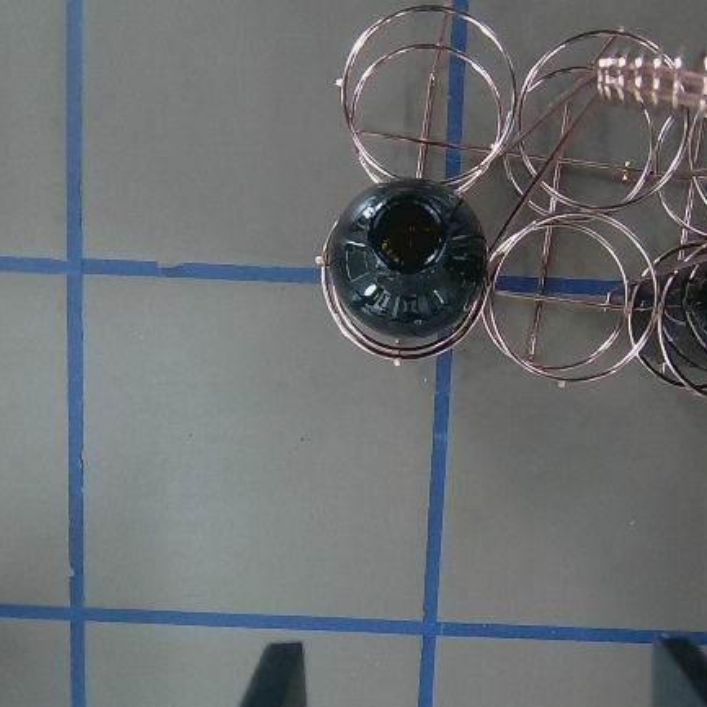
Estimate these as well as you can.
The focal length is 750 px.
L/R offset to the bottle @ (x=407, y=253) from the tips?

Left by 0.016 m

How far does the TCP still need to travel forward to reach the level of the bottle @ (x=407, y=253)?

0.091 m

